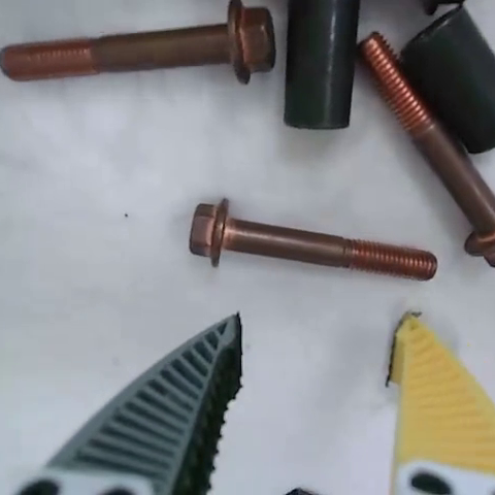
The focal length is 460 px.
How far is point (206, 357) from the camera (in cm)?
11.1
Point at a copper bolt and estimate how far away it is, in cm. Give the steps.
Position in the image: (310, 244)
Edges: (191, 230), (392, 244)
Size in the image = √((392 - 191)² + (244 - 230)²) = 201 px
True size ≈ 6.0 cm
Depth = focal length · true size / size in the image = 460 · 6.0 / 201 = 13.7 cm
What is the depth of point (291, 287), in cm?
15.0
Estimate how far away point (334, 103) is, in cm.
12.0
